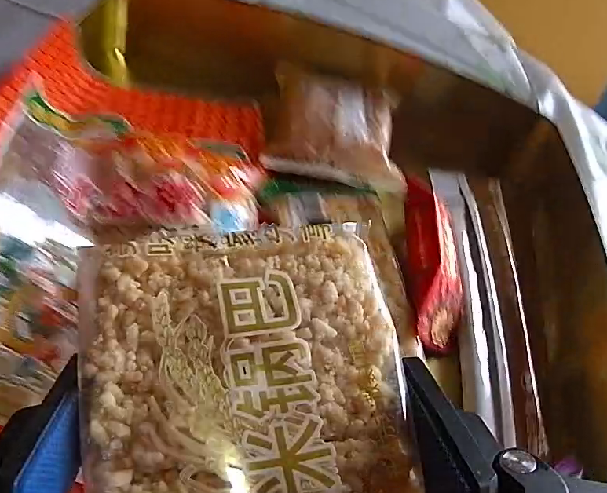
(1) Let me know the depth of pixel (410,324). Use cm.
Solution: 18.0 centimetres
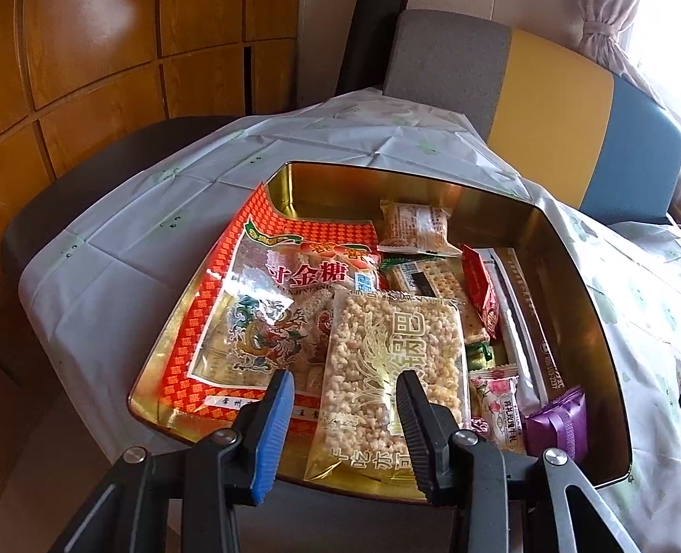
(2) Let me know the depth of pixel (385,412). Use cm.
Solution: 13.3 centimetres
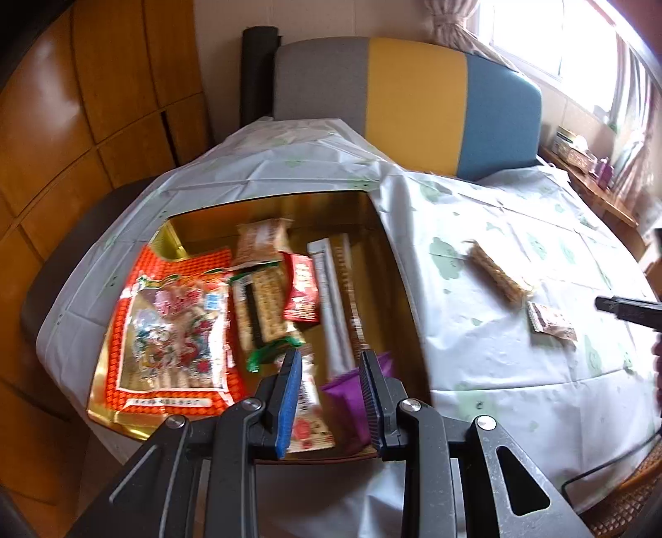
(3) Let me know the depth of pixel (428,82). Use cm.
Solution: 63.6 centimetres
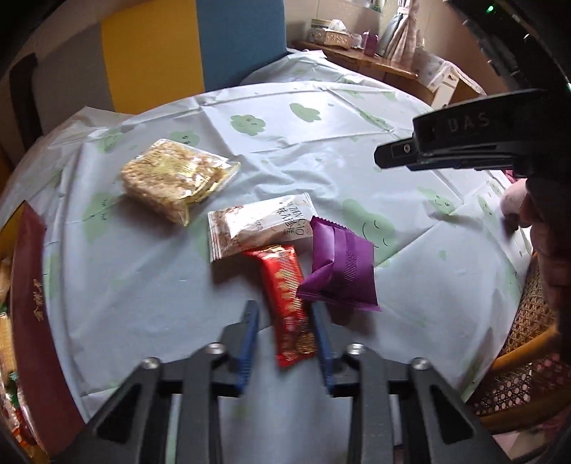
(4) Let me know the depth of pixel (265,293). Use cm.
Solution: 14.2 centimetres
